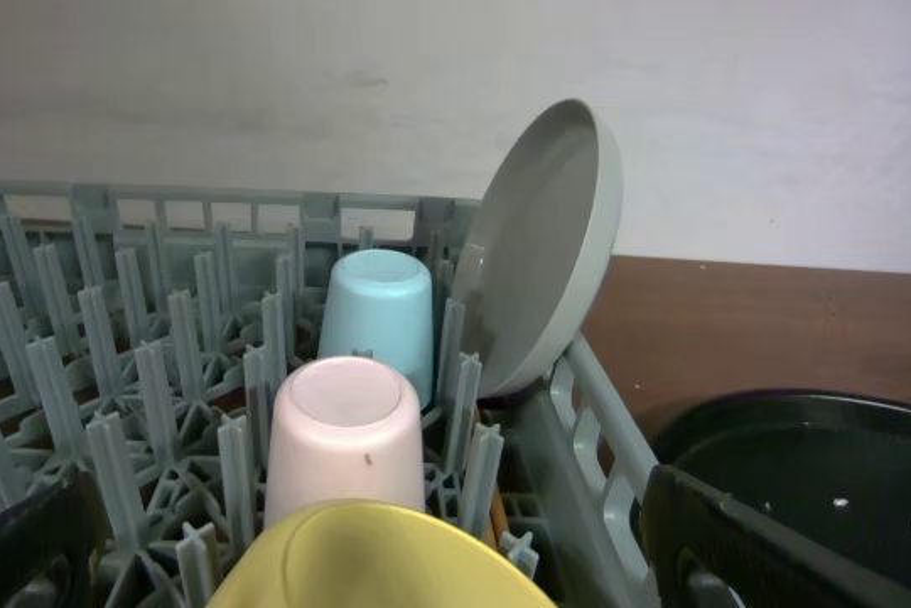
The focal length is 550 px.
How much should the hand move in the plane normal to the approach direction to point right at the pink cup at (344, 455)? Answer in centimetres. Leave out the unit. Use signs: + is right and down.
[-1.1, +6.2]

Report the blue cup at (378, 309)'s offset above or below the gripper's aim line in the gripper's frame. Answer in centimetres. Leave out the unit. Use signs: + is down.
+6.0

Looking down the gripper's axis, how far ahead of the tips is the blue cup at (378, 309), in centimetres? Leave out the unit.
19.2

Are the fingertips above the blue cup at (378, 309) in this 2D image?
No

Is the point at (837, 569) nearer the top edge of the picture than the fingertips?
No

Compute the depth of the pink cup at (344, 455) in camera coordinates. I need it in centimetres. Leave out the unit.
19.5

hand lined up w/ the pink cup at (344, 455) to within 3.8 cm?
No

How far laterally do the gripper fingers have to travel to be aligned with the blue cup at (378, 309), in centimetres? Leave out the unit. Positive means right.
+0.1

